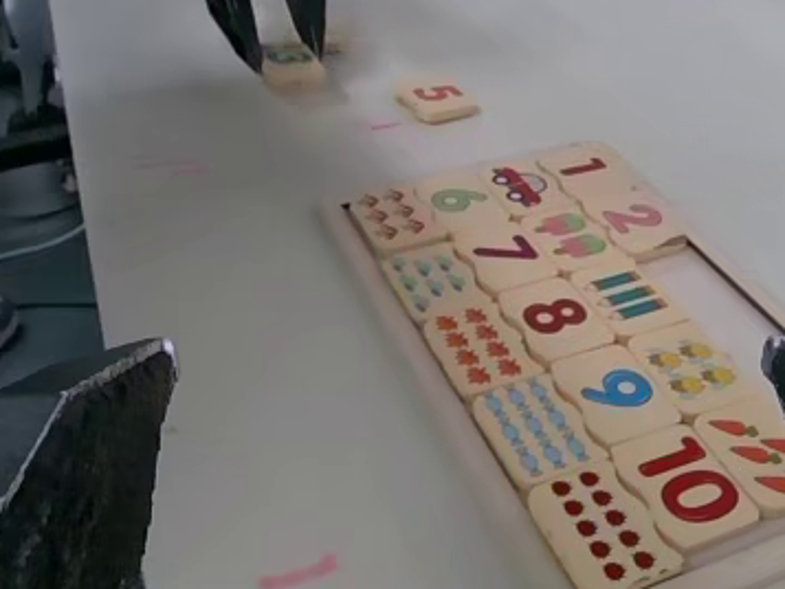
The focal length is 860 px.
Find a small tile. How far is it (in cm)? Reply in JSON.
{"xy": [612, 552], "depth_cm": 21.8}
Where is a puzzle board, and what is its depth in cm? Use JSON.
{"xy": [581, 343], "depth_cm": 27.4}
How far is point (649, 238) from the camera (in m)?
0.314
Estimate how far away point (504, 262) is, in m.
0.306
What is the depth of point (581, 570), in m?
0.214
